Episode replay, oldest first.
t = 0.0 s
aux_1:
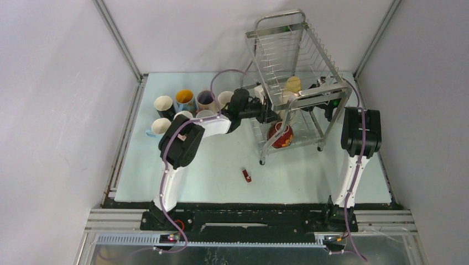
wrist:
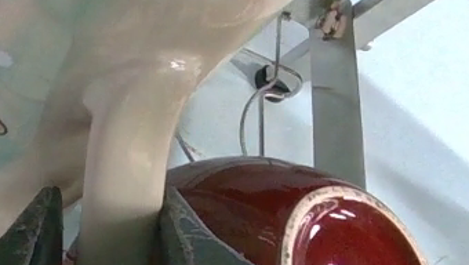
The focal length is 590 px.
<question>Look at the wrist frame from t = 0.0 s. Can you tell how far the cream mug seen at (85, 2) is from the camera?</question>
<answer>3.8 inches</answer>
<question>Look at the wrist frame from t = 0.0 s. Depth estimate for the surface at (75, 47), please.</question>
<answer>4.1 inches</answer>
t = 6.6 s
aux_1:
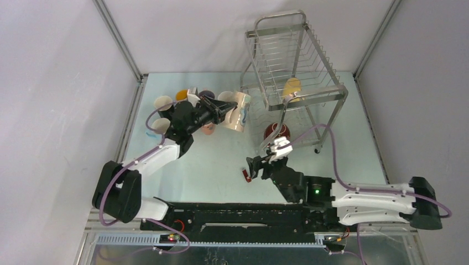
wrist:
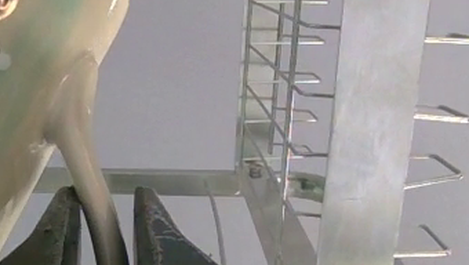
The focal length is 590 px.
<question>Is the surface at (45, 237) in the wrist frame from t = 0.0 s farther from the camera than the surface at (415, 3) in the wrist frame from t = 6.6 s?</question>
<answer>No</answer>
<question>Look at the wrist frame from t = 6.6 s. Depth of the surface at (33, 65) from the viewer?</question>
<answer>4.9 inches</answer>
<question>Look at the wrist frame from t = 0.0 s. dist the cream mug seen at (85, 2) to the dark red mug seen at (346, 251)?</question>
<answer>5.0 inches</answer>
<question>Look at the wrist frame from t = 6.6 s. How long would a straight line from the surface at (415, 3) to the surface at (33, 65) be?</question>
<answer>5.7 inches</answer>
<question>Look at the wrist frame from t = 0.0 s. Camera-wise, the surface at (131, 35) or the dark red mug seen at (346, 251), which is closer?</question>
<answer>The surface at (131, 35)</answer>
